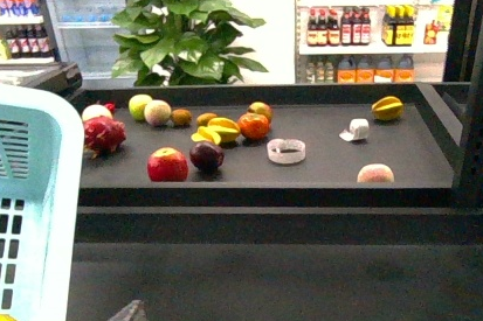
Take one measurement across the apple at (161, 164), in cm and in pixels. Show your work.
Physical span ≈ 8.8 cm
Edges: (147, 164), (186, 164)
Apparent span = 186 - 147 = 39 px
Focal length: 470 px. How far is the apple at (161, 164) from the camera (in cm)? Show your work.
Distance = focal length * physical span / apparent span = 470 * 8.8 / 39 = 106.1 cm
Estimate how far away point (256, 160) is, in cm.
121.8
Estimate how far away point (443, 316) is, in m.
0.711
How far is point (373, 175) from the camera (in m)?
1.036
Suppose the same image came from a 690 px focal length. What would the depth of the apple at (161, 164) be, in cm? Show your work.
Distance = focal length * physical span / apparent span = 690 * 8.8 / 39 = 155.7 cm
